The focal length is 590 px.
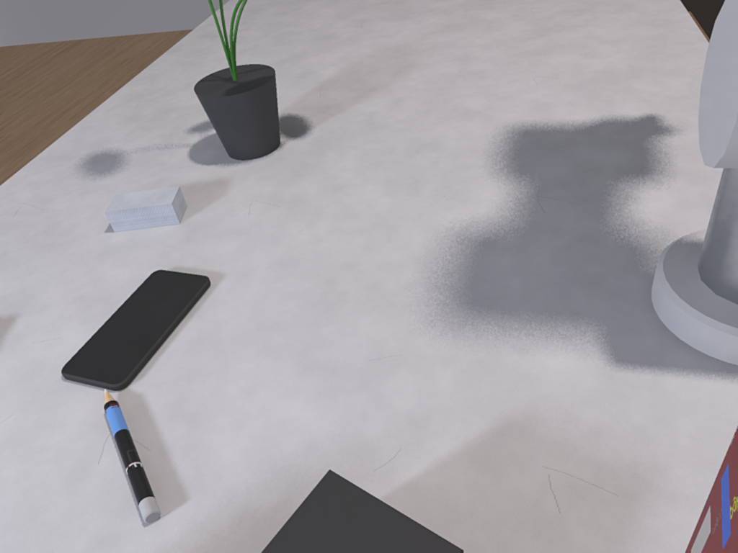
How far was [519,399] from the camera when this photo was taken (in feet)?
1.44

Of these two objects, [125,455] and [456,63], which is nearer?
[125,455]

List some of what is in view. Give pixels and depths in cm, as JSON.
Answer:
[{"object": "marker", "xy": [131, 461], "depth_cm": 43.1}]

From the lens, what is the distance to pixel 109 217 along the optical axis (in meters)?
0.69

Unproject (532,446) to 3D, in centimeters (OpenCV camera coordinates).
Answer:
(11.2, 11.7, 40.7)

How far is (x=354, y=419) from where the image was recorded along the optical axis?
0.45 meters

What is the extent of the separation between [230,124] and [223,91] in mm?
41

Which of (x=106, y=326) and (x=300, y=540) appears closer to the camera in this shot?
(x=300, y=540)

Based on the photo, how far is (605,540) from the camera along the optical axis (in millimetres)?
352

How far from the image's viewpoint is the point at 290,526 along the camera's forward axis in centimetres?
32.2

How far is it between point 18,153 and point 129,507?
3567mm

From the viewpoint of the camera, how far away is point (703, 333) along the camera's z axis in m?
0.43

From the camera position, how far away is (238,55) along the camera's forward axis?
1.17 meters

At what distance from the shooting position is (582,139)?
28.44 inches

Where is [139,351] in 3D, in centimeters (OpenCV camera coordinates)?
(-20.4, 6.6, 52.6)

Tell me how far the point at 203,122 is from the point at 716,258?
74.7 cm

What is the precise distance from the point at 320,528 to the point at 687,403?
0.896ft

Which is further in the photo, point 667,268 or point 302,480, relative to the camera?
point 667,268
